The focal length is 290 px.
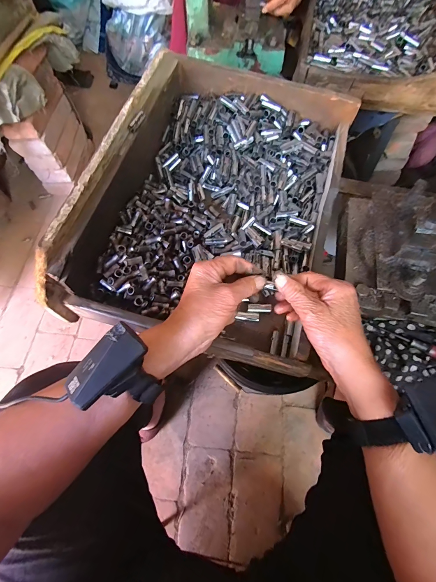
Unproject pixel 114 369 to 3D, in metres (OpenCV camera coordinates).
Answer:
(-0.083, 0.063, 0.230)

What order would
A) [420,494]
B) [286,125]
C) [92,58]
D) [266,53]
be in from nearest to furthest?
1. [420,494]
2. [286,125]
3. [266,53]
4. [92,58]

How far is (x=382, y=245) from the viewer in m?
0.43

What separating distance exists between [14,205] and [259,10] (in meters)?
0.97

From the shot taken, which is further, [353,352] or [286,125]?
[286,125]

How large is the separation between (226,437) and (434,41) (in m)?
1.03

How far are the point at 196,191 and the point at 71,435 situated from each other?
42.6 cm

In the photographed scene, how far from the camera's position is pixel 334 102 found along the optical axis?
50.8cm

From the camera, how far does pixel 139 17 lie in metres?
1.09

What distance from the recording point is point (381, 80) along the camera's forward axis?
0.55 m

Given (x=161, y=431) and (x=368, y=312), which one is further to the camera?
(x=161, y=431)

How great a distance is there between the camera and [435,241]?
0.38m

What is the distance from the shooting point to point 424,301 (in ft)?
1.33

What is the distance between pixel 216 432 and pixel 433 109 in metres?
0.85

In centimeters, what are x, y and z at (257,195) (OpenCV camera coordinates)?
(7.1, -17.3, 51.5)

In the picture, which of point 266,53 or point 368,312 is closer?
point 368,312

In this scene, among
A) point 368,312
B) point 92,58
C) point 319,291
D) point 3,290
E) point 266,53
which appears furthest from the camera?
point 92,58

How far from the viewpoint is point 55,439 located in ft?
0.78

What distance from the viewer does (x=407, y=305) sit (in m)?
0.41

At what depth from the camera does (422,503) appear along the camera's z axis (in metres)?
0.23

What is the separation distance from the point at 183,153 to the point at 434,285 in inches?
18.82

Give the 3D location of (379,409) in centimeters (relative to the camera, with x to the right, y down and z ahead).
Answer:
(14.5, 10.7, 25.8)

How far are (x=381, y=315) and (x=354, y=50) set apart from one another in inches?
24.24
